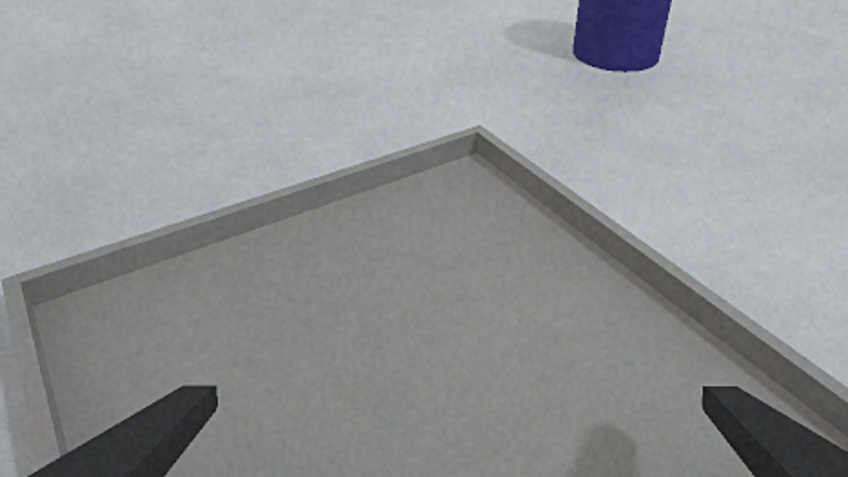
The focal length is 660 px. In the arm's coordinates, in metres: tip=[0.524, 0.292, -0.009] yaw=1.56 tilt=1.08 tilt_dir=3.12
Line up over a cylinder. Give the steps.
Cylinder: pixel (623, 11)
Spot straight below the gripper: (458, 454)
Gap right in the picture ~ 0.077 m
Gap up in the picture ~ 0.217 m
Picture right, in the arm's axes = (cos(yaw), sin(yaw)) = (cos(1.56), sin(1.56)) = (0.011, 1.000)
Picture up, in the arm's axes = (-sin(yaw), cos(yaw)) = (-1.000, 0.011)
Move = gap right * picture right + gap up * picture up = 0.077 * (0.011, 1.000) + 0.217 * (-1.000, 0.011) = (-0.216, 0.079) m
New position = tip + move = (0.524, 0.292) + (-0.216, 0.079) = (0.308, 0.371) m
Distance to move = sqrt((-0.216)**2 + 0.079**2) = 0.230 m
Lined up already (within 0.02 m)? 0.230 >= 0.02, so no
